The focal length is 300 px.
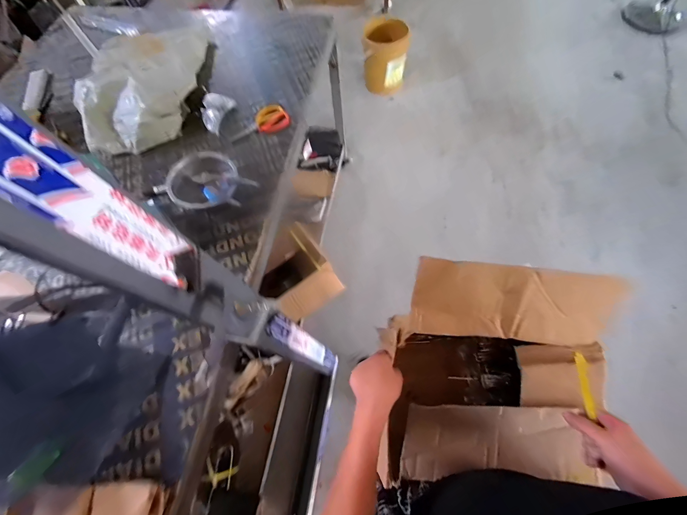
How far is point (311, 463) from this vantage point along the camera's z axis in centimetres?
116.3

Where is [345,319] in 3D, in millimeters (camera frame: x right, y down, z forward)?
(13, 318, 1523)

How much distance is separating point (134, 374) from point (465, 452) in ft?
2.662

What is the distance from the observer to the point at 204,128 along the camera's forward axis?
97.0 centimetres

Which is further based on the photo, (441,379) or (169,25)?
(169,25)

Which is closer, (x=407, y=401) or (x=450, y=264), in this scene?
(x=450, y=264)

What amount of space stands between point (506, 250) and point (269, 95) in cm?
159.3

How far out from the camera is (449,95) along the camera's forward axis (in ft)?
6.333

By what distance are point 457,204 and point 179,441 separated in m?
1.878

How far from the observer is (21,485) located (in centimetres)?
55.6

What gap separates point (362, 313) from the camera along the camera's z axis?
1.638m

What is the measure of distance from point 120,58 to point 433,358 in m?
1.434

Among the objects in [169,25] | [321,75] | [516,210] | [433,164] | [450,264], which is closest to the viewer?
[450,264]

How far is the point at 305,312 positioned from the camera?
1.397 metres

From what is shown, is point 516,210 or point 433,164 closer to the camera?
point 516,210

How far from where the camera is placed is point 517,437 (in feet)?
1.872

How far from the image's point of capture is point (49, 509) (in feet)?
1.636

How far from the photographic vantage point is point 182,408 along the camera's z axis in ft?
2.007

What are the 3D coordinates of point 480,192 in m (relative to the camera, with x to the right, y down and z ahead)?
(0.874, -0.416, 1.888)

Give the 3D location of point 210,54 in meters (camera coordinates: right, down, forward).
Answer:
(-0.512, -0.783, 1.142)

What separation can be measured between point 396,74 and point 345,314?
180.7 centimetres

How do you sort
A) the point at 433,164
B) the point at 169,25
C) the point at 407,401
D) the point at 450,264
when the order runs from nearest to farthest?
the point at 450,264 → the point at 407,401 → the point at 169,25 → the point at 433,164

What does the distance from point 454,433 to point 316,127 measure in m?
1.652
